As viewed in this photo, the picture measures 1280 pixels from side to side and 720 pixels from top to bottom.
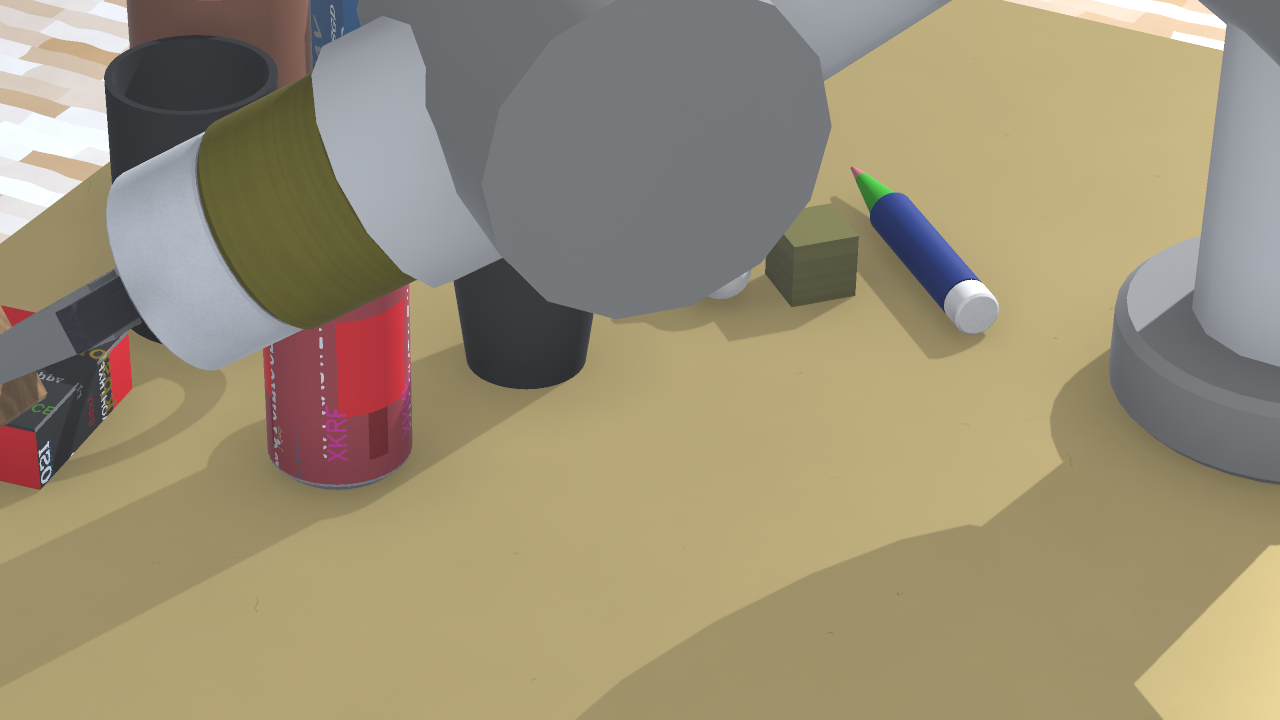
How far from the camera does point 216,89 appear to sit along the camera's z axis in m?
1.327

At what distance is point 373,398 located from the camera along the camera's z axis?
1217mm

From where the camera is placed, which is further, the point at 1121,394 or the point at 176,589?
the point at 1121,394

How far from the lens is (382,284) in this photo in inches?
39.99

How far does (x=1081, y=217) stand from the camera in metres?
1.417

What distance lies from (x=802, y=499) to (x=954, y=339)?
12.9 cm

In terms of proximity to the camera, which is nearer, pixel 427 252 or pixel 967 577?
pixel 427 252

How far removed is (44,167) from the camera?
9.017 feet

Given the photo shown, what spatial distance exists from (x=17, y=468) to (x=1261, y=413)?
1.476 ft

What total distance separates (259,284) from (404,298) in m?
0.204

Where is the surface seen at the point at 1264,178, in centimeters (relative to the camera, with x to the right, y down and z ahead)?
(22.4, -6.5, 122.1)

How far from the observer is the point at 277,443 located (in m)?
1.235

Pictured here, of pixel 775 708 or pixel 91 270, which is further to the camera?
pixel 91 270

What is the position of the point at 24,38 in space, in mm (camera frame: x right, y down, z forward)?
(-531, -277, 2941)

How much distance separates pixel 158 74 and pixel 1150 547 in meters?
0.421

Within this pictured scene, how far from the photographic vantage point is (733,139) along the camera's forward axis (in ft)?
3.153

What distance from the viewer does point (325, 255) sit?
1.002 m
